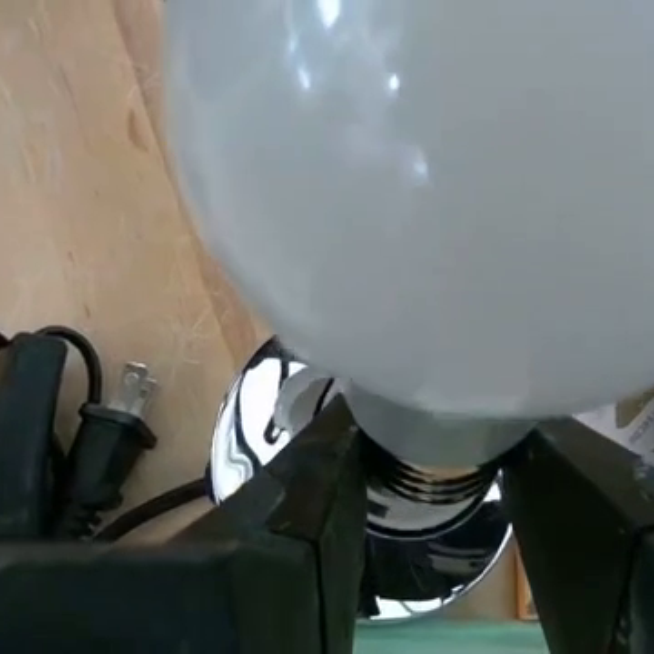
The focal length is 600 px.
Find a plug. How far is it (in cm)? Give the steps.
Location: (113, 438)
Edge pixels: (73, 443), (136, 460)
Apparent size = √((136 − 73)² + (460 − 443)²) = 65 px
Actual size ≈ 1.8 cm
Depth = focal length × actual size ÷ apparent size = 600 × 1.8 ÷ 65 = 16.6 cm
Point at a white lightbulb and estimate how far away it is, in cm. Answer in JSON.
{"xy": [513, 233], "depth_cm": 4.9}
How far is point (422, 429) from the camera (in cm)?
7.6
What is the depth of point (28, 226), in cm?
20.2
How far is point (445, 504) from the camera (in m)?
0.097
